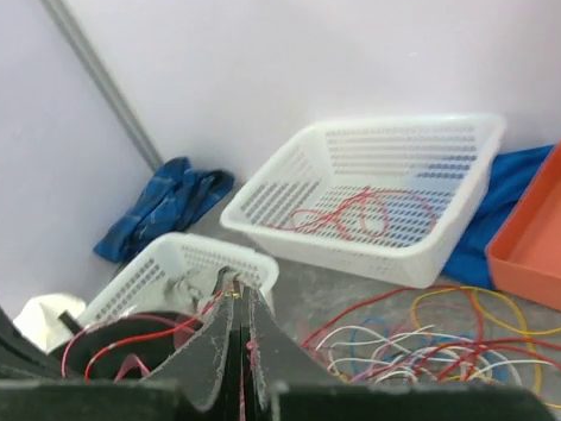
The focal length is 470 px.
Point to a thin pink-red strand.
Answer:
(241, 406)

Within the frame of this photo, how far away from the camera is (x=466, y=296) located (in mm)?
564

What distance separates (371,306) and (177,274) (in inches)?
11.89

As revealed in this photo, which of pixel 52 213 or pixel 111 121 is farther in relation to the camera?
pixel 111 121

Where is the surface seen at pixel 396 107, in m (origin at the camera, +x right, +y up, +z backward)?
(0.177, 0.157, -0.736)

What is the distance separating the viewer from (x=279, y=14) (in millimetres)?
710

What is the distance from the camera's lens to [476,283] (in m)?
0.56

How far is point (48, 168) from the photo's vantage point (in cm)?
85.6

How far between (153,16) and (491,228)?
635mm

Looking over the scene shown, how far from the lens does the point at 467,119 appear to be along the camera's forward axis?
0.64m

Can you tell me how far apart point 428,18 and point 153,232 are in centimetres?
57.9

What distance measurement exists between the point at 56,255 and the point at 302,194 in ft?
1.60

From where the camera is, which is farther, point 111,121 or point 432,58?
point 111,121

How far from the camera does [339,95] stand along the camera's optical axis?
0.76 metres

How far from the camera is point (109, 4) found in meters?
0.82

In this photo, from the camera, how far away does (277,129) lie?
0.86 meters

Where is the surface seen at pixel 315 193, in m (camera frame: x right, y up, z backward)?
(0.060, 0.029, -0.822)

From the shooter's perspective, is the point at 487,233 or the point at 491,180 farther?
the point at 491,180
